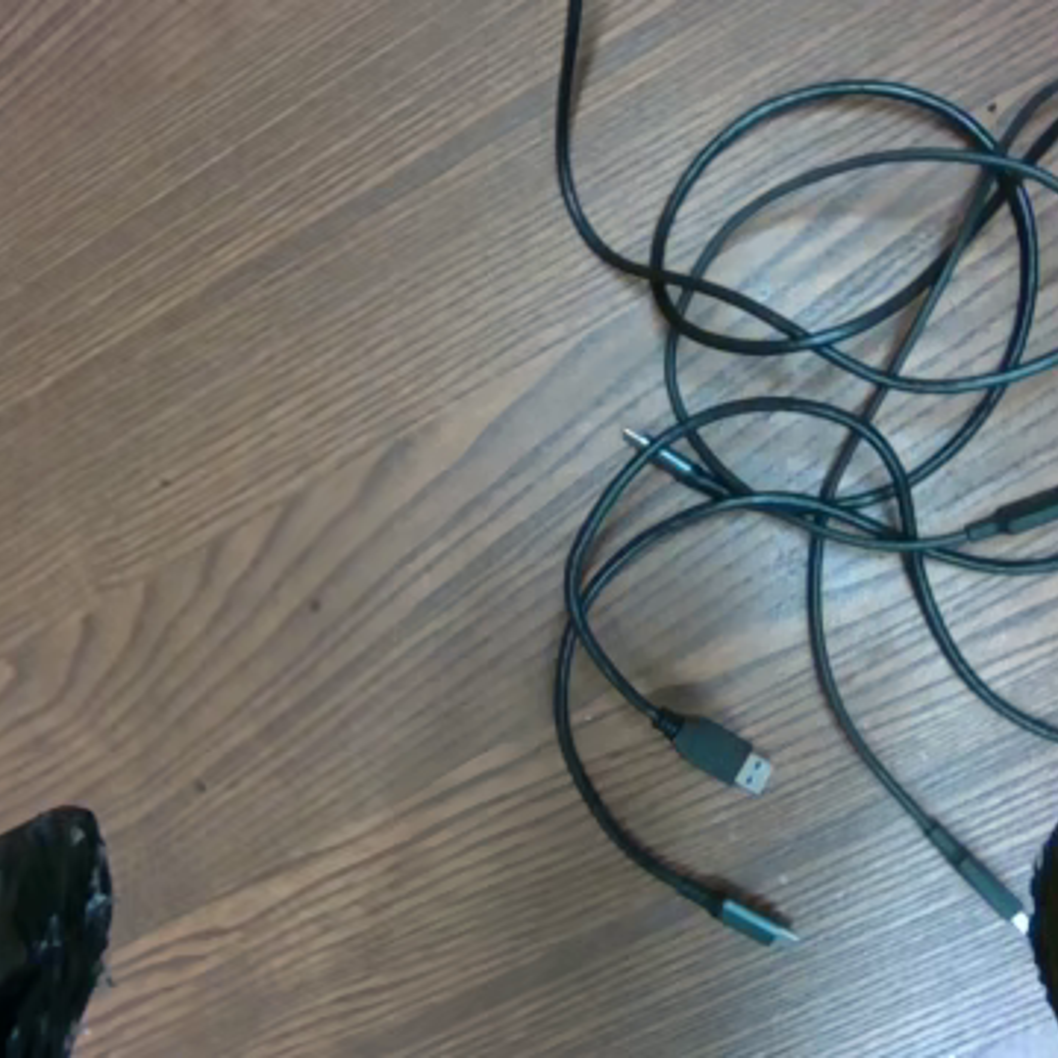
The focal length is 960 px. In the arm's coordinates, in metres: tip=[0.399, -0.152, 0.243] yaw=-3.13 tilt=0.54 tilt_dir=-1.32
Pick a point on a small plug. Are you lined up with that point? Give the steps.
Small plug: at (715, 750)
Going straight down, the gripper lands at: (677, 670)
Error right in the picture ≈ 0.013 m
Error up in the picture ≈ -0.026 m
Picture right, in the arm's axes = (cos(yaw), sin(yaw)) = (cos(-3.13), sin(-3.13)) = (-1.000, -0.012)
Picture up, in the arm's axes = (-sin(yaw), cos(yaw)) = (0.012, -1.000)
Move = error right × picture right + error up × picture up = 0.013 × (-1.000, -0.012) + (-0.026) × (0.012, -1.000) = (-0.013, 0.026) m
Target = tip + move = (0.399, -0.152) + (-0.013, 0.026) = (0.386, -0.126) m
Distance to move = √((-0.013)² + 0.026²) = 0.029 m
Lined up (within 0.02 m)? 0.029 ≥ 0.02, so no
